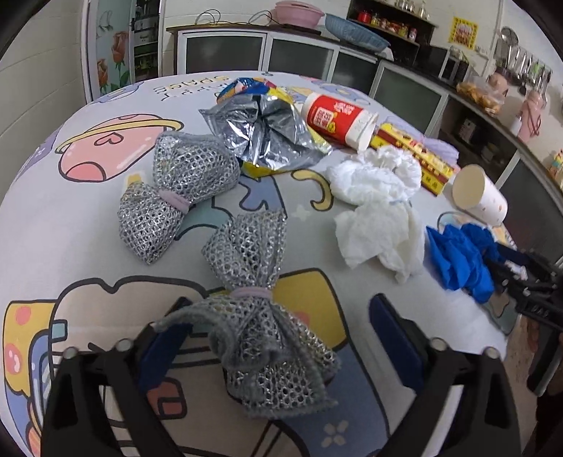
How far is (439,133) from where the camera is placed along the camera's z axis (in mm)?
1089

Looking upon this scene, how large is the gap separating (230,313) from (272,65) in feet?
4.661

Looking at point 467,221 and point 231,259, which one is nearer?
point 231,259

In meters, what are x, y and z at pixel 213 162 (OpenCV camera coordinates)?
(-0.044, -0.043, 0.135)

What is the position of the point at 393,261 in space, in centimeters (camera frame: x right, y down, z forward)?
(7.4, 2.1, 13.3)

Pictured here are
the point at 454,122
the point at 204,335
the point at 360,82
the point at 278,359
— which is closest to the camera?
the point at 278,359

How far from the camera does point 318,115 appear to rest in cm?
24.4

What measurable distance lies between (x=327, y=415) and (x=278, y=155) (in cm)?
20.1

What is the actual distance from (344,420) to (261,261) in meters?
0.094

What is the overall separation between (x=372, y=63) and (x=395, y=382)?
6.058ft

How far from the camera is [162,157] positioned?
0.412ft

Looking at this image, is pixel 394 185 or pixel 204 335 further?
pixel 394 185

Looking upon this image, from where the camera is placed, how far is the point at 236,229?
0.109 metres

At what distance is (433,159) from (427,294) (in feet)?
0.663

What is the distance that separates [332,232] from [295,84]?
1.480 feet

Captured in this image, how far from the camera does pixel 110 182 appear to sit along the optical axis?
15.6 cm

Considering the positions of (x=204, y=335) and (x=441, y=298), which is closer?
(x=204, y=335)

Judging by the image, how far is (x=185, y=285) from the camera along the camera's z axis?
4.52 inches

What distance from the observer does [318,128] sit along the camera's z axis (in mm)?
252

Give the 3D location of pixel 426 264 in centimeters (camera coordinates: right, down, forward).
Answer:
(12.1, 2.8, 15.5)

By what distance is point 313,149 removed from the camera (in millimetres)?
199

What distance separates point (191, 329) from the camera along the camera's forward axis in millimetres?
98

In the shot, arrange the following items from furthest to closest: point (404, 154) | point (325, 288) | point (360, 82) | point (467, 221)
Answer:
point (360, 82), point (467, 221), point (404, 154), point (325, 288)
